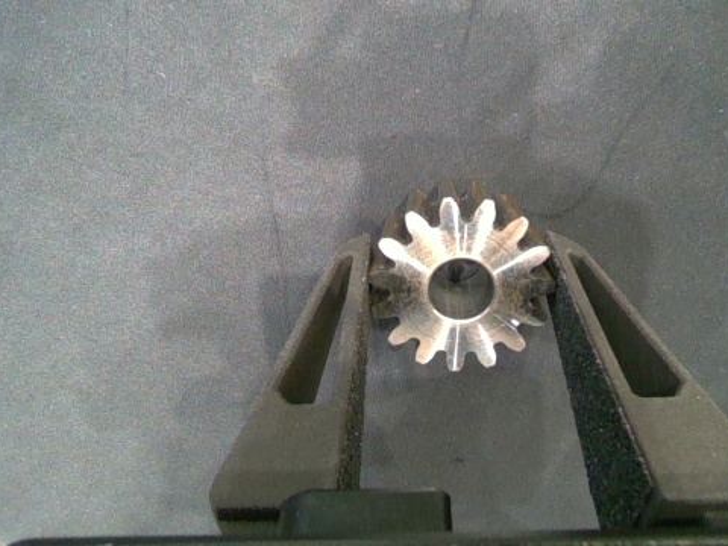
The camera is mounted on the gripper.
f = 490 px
Along the viewing direction, how far away is the half-hidden gear at (463, 284)?
roughly 11.8 centimetres

How far into the scene is the point at (360, 202), counting from the camera?
roughly 12.8 centimetres

Between the point at (320, 298) and the point at (387, 182), which is nearer the lens?
the point at (320, 298)

How far into the scene is the point at (82, 61), counting from the camera?
roughly 12.5 centimetres

Determine whether the point at (461, 117) is located at a distance greater than 30 centimetres from the camera.
no

Report the depth value at the point at (197, 489).
roughly 17.3 centimetres

